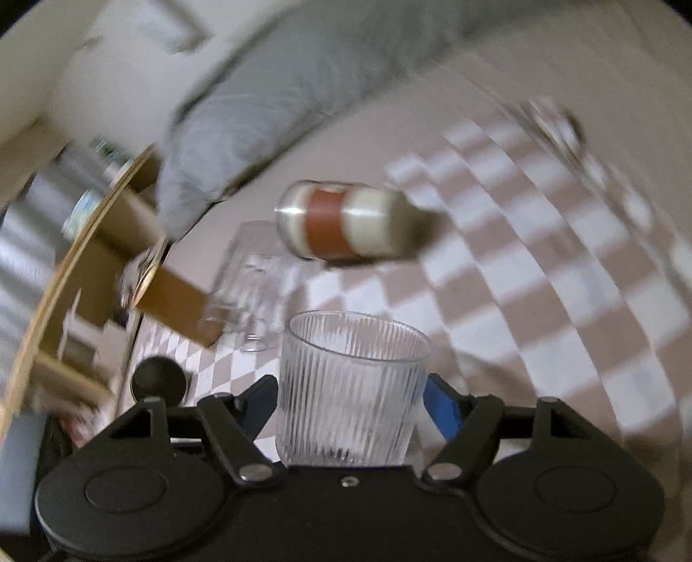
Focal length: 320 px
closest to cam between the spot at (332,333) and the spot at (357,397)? the spot at (357,397)
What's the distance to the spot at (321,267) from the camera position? approx. 13.1 inches
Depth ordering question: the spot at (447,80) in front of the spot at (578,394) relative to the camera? no
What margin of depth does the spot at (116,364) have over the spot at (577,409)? approx. 20.3 inches
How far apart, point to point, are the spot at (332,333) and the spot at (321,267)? approx. 7.4 inches
